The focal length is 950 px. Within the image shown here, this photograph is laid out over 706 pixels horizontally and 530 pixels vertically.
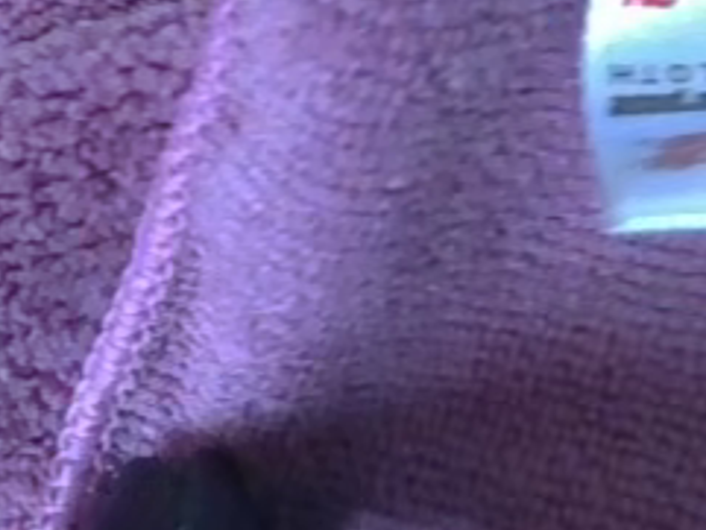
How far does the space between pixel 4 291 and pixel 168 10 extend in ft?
0.119

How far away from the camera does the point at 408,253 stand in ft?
0.327

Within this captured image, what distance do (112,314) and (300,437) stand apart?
0.92 inches

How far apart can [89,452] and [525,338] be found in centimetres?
4.7

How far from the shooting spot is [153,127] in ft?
0.330

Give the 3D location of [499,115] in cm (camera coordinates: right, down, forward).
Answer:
(1.4, -1.5, 9.9)

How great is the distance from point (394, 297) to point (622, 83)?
31 mm

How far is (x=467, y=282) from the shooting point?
4.02 inches

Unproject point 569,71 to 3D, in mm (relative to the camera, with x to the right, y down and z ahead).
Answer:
(21, -20, 100)

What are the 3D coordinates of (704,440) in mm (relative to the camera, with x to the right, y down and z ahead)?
(33, 17, 102)

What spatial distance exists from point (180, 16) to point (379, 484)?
0.179ft

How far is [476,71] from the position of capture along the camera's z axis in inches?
3.82

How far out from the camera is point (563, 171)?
0.102 meters

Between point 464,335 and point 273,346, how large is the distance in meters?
0.020

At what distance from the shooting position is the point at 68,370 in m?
0.101

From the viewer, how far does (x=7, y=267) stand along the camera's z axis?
99 mm

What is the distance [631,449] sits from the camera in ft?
0.337

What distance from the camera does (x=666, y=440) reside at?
0.337ft
